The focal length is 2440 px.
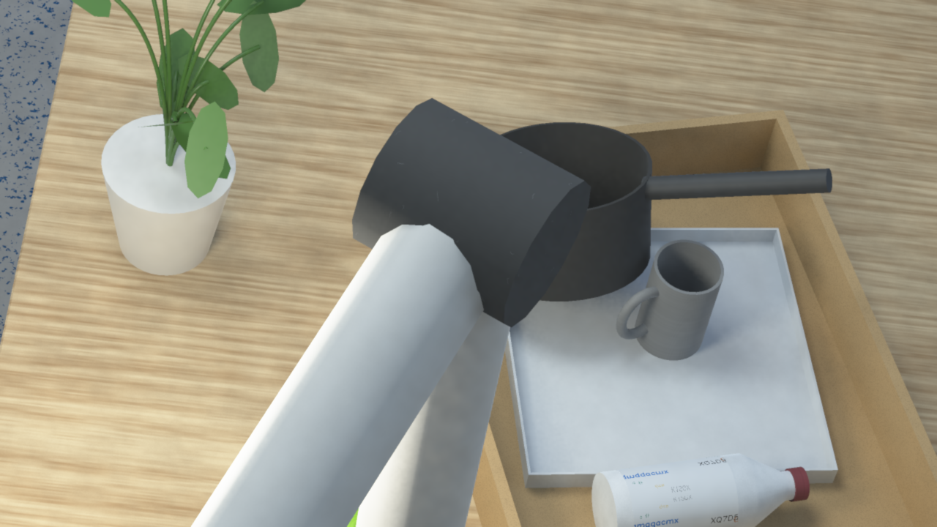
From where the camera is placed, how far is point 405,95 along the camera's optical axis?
2470 millimetres

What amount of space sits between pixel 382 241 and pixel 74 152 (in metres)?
0.940

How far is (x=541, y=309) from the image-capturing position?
230.6cm

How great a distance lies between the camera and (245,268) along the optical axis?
229.9cm

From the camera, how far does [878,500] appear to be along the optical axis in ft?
7.277

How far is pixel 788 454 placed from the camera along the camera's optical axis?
7.329 feet

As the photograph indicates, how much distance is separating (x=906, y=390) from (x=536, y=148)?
1.367ft

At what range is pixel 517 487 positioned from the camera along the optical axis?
2175mm

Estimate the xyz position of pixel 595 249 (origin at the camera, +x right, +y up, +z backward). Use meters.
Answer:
(0.114, 0.012, -2.199)

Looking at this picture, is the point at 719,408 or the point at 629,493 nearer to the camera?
the point at 629,493

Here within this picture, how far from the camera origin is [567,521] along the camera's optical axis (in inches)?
84.98

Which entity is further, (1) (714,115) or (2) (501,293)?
(1) (714,115)

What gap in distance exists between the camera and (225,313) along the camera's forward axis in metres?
2.261

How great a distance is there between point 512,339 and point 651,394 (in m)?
0.138

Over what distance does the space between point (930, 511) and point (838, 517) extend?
0.084m

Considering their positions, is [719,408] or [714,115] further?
[714,115]

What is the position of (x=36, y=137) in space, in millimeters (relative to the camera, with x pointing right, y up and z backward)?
(-578, 169, -3271)
